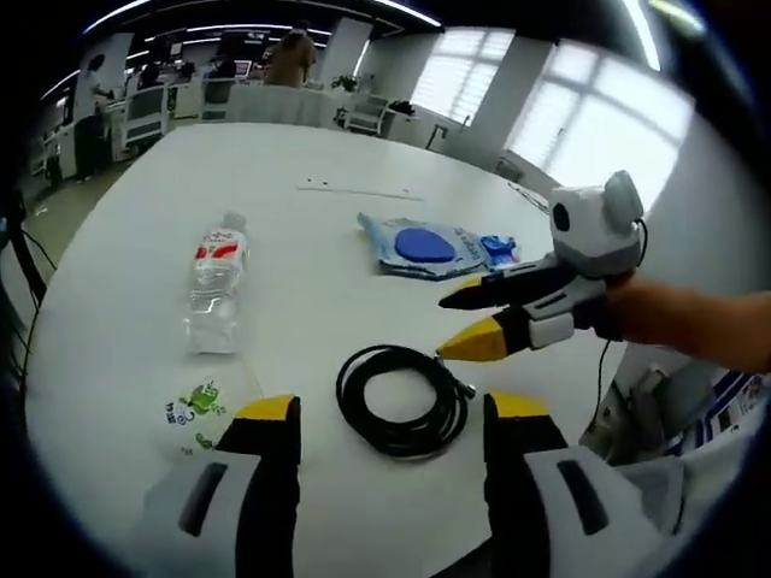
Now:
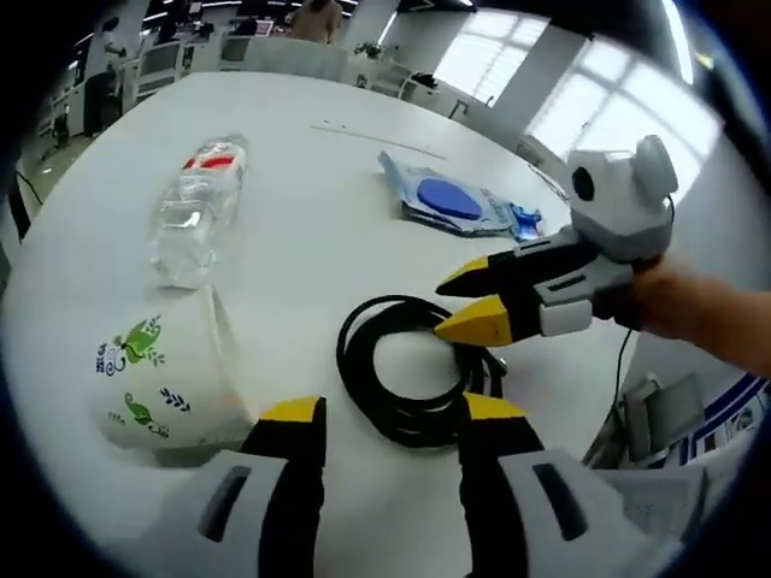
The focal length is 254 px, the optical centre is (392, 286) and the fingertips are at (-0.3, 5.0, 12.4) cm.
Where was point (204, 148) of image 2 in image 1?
[210, 236]
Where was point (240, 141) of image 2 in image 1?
[238, 223]
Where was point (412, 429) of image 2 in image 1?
[402, 444]
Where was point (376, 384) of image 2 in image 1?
[368, 413]
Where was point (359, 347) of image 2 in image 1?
[353, 387]
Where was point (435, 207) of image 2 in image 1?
[411, 258]
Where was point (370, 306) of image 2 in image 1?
[360, 355]
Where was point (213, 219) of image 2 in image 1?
[230, 299]
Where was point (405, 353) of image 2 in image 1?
[391, 387]
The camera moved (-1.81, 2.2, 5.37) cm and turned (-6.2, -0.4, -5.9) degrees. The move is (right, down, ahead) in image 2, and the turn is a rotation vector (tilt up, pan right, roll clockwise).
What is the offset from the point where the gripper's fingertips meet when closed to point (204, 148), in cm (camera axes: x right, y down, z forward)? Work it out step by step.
Same point in image 1: (210, 236)
Lens distortion: too large to triangulate
Estimated depth ≈ 13.9 cm
Right of the camera ≈ -15.1 cm
Down from the camera ≈ -11.1 cm
Offset = (right, down, depth) - fingertips = (-15.1, -11.1, 13.9) - (-0.3, 5.0, 12.4) = (-14.8, -16.1, 1.5) cm
Between the fingers? no
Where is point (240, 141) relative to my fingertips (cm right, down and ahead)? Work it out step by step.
Same point in image 1: (238, 223)
Lens distortion: too large to triangulate
Estimated depth ≈ 17.6 cm
Right of the camera ≈ -14.1 cm
Down from the camera ≈ -13.5 cm
Offset = (right, down, depth) - fingertips = (-14.1, -13.5, 17.6) - (-0.3, 5.0, 12.4) = (-13.8, -18.5, 5.2) cm
Between the fingers? no
